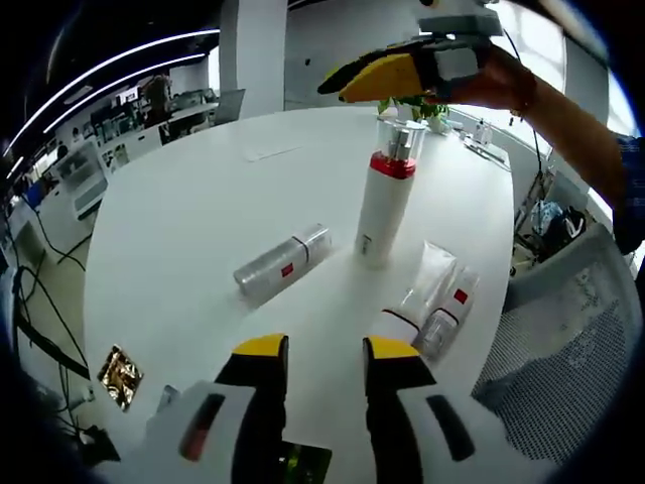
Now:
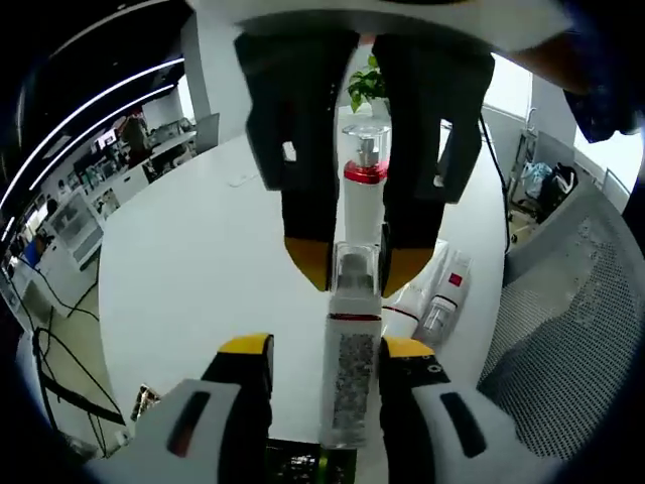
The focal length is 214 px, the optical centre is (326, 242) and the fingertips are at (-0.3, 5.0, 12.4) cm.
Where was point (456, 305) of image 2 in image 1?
[457, 321]
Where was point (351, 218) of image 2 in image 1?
[370, 210]
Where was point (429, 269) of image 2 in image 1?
[436, 281]
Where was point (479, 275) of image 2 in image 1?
[482, 296]
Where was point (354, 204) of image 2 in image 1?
[376, 196]
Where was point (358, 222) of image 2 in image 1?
[377, 216]
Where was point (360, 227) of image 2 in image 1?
[378, 222]
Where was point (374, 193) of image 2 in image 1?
[399, 188]
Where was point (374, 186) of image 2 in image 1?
[400, 181]
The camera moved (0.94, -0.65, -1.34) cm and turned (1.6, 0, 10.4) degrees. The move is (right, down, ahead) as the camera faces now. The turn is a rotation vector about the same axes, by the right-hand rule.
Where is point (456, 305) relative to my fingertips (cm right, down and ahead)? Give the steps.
In image 1: (457, 321)
Lens distortion: too large to triangulate
Estimated depth ≈ 18.1 cm
Right of the camera ≈ 13.2 cm
Down from the camera ≈ 6.3 cm
Offset = (right, down, depth) − fingertips = (13.2, 6.3, 18.1) − (-0.3, 5.0, 12.4) = (13.5, 1.3, 5.7) cm
Between the fingers? no
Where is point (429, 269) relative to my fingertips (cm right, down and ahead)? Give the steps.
In image 1: (436, 281)
Lens distortion: too large to triangulate
Estimated depth ≈ 22.7 cm
Right of the camera ≈ 12.1 cm
Down from the camera ≈ 3.2 cm
Offset = (right, down, depth) − fingertips = (12.1, 3.2, 22.7) − (-0.3, 5.0, 12.4) = (12.4, -1.8, 10.3) cm
Between the fingers? no
